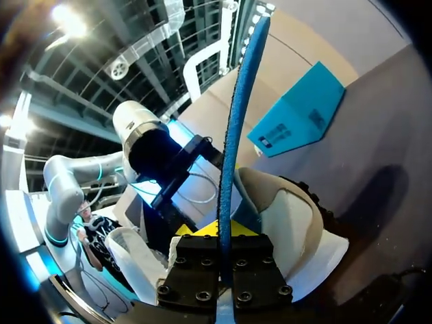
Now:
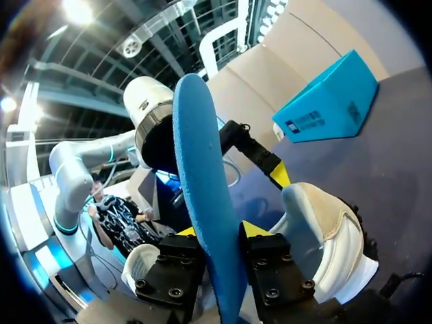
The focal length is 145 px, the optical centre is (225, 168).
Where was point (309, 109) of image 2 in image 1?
[275, 122]
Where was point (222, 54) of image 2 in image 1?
[205, 77]
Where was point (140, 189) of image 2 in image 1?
[127, 213]
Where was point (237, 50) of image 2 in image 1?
[219, 73]
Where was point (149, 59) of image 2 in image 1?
[135, 83]
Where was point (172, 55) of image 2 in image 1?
[157, 78]
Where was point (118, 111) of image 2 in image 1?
[104, 135]
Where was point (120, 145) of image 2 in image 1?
[108, 165]
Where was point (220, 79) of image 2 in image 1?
[202, 103]
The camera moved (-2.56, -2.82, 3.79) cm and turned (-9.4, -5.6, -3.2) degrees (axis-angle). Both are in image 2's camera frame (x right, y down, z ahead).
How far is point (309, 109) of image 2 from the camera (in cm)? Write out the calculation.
In image 1: (275, 122)
Lens distortion: too large to triangulate
Depth: about 31.0 cm
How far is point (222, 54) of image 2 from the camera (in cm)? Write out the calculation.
In image 1: (205, 77)
Lens distortion: too large to triangulate
Depth: about 489.3 cm
